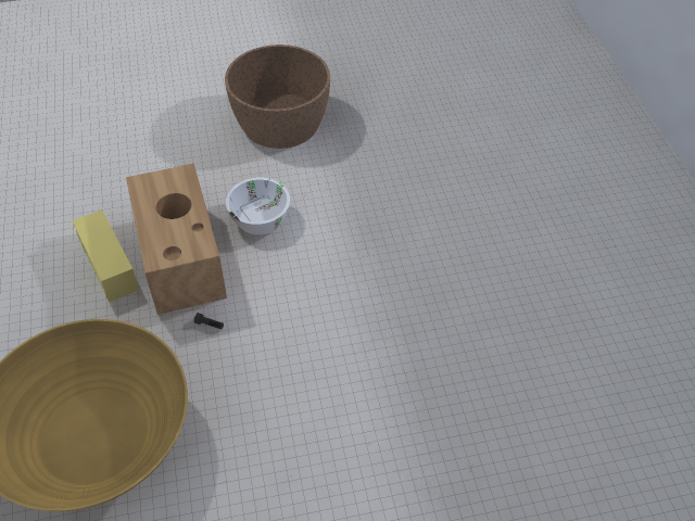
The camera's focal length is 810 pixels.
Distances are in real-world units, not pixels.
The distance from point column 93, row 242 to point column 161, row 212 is 2.5 in.
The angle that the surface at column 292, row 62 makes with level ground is 83 deg.
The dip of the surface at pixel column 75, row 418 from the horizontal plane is 0 deg.
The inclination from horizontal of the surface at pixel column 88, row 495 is 45 deg.
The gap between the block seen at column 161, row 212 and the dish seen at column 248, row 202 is 0.8 in.
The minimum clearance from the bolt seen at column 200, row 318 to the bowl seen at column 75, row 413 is 2.3 in.
